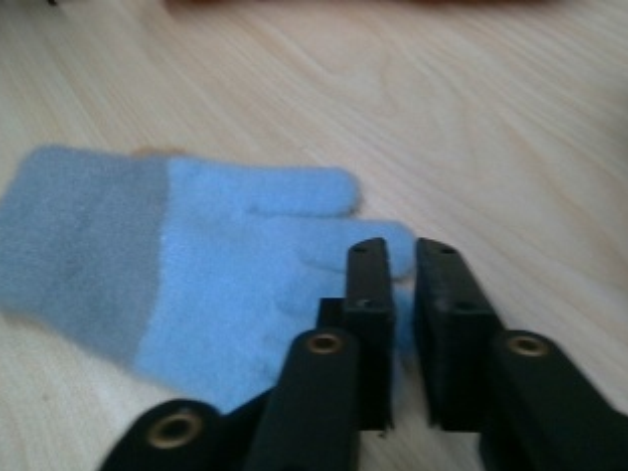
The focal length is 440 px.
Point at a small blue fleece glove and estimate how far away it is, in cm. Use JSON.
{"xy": [170, 256], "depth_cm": 12.2}
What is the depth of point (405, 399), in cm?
11.3
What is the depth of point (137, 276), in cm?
12.0
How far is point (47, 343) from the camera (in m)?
0.128
